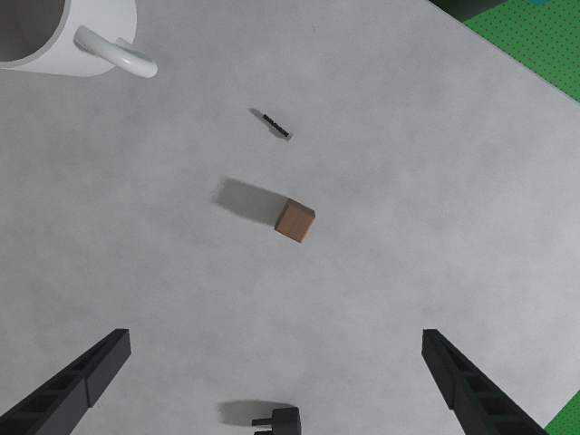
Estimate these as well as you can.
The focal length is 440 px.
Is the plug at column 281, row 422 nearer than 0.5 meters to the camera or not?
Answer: Yes
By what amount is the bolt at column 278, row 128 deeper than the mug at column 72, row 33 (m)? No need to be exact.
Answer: 0.08 meters
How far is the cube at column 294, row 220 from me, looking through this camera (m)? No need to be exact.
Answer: 0.32 meters
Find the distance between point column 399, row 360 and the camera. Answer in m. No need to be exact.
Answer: 0.37 meters
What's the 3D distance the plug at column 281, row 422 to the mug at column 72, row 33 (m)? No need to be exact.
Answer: 0.32 meters
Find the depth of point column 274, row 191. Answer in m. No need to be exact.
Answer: 0.34 meters
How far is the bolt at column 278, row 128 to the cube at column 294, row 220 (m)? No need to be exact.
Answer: 0.07 meters
